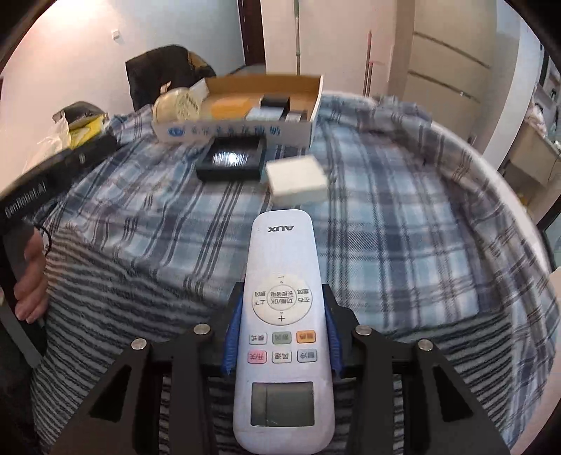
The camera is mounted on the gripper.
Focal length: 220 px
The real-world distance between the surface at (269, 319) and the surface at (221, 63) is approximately 382.9 cm.
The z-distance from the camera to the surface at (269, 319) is 9.1 cm.
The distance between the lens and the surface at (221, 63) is 256.1 cm.
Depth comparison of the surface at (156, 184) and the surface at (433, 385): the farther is the surface at (156, 184).
